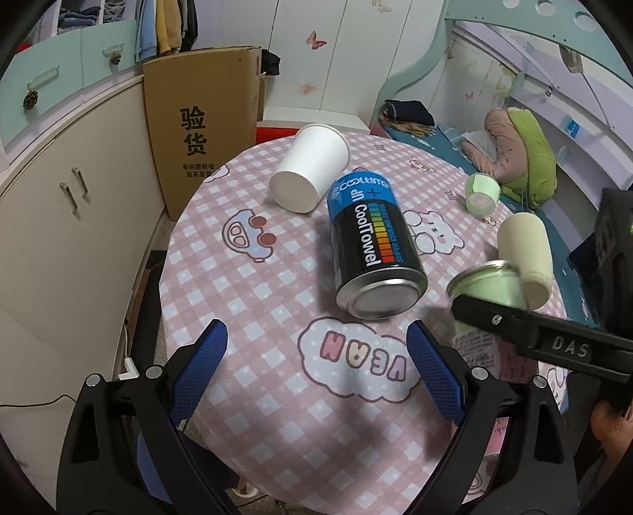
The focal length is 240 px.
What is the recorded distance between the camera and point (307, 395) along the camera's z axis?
0.461ft

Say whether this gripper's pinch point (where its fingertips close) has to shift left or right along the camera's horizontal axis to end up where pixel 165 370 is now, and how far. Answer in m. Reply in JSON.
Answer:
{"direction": "left", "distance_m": 0.055}

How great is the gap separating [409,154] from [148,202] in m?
1.052

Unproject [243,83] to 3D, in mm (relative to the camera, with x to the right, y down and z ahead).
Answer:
(-263, -613, 680)

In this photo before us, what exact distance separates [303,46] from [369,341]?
5.327ft

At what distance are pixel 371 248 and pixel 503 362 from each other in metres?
0.111

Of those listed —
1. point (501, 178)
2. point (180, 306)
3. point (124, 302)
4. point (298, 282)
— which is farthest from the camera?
point (501, 178)

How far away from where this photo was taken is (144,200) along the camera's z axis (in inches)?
33.10

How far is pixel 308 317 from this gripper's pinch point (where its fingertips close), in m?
0.050

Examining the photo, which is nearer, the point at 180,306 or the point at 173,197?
the point at 180,306

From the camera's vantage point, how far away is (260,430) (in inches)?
4.70

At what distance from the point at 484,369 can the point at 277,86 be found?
168.2cm

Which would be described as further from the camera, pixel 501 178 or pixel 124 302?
pixel 501 178

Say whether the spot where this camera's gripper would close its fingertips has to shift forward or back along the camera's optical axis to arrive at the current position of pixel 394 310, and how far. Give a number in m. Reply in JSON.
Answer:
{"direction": "forward", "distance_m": 0.038}

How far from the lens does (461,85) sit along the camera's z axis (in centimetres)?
126.4

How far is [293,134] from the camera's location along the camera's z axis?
3.993 ft

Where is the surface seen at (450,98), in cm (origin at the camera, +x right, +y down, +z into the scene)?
(101.5, -119.5, 136.6)

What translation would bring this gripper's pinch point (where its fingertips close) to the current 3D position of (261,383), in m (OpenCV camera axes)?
(-0.036, 0.049, 0.010)

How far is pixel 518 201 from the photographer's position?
3.592ft

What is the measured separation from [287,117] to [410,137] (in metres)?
0.744

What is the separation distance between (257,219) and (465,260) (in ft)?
0.787

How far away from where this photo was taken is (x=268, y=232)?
0.745ft

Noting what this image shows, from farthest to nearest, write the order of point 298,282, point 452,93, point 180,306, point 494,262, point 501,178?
point 452,93 > point 501,178 > point 298,282 > point 180,306 > point 494,262

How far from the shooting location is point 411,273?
0.465 feet

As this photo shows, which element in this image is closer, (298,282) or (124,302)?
(298,282)

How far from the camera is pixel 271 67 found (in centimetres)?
103.5

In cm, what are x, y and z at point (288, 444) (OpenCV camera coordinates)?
(-1.8, 11.7, 11.6)
